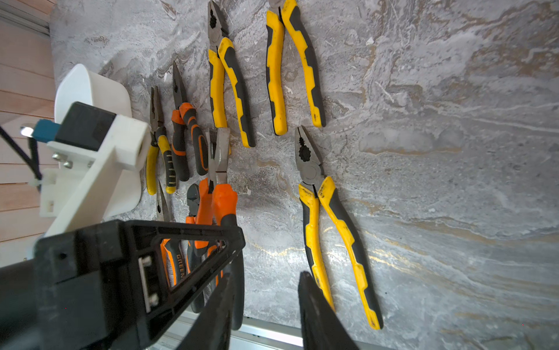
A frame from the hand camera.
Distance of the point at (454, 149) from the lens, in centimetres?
14.9 cm
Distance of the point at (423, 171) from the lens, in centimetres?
15.8 cm
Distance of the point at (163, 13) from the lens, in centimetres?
30.9 cm
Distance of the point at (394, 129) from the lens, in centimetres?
16.6 cm
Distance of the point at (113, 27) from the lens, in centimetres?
38.7 cm
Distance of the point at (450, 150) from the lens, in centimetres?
15.0 cm
